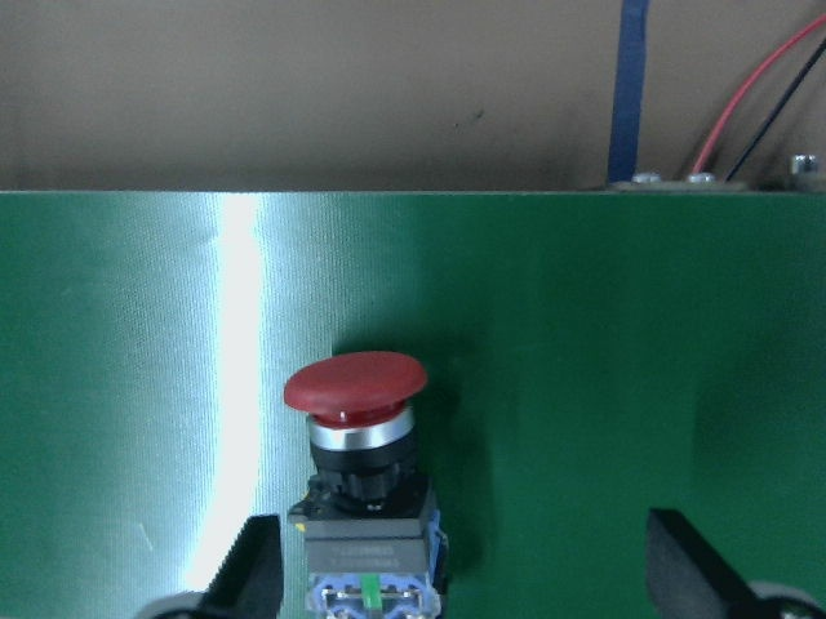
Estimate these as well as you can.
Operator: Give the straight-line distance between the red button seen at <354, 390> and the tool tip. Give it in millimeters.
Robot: 47mm
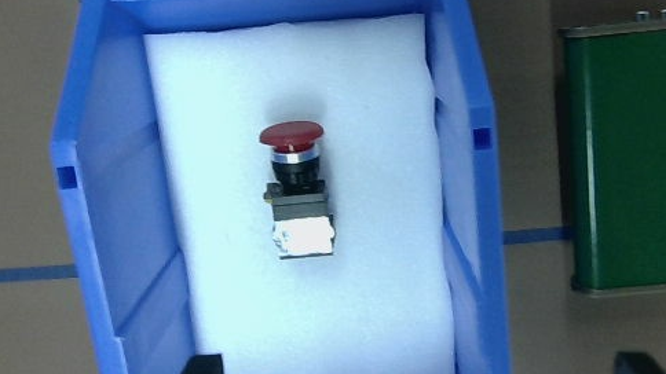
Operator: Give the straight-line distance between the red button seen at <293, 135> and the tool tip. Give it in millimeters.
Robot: 220mm
